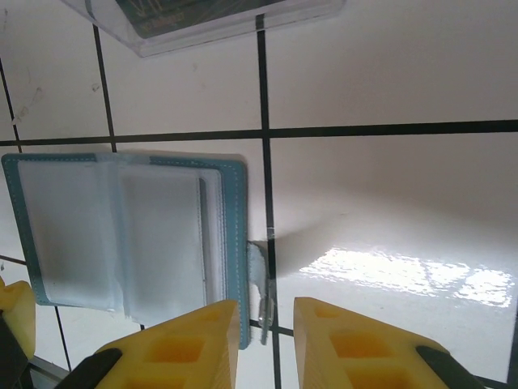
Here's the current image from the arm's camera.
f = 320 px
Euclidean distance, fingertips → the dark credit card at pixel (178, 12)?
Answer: 12.5 cm
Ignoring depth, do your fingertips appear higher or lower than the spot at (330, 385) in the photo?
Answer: higher
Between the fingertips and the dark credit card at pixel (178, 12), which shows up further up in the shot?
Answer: the dark credit card at pixel (178, 12)
